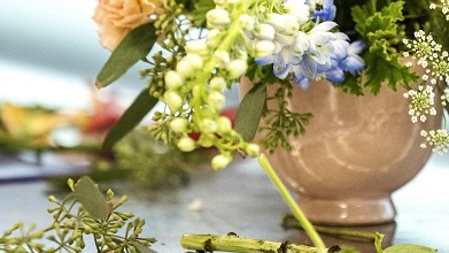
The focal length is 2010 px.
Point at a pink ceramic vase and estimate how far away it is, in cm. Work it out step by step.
Position in the image: (351, 154)
Opposite edges: (295, 194), (439, 117)
Apparent span = sqrt((439 - 295)**2 + (194 - 117)**2) = 163 px
Real span ~ 9.6 cm
Distance from the camera = focal length * real span / apparent span = 2010 * 9.6 / 163 = 118.4 cm
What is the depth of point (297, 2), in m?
1.068
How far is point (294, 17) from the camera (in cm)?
105.9
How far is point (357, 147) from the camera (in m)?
1.178
